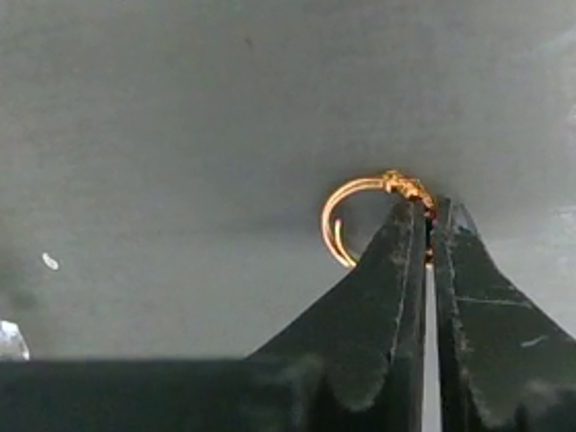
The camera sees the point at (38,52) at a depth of 14.7 cm.
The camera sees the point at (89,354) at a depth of 18.6 cm.
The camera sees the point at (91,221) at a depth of 16.5 cm.
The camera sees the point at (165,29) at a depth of 14.0 cm.
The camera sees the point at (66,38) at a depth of 14.4 cm.
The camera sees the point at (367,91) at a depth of 13.8 cm.
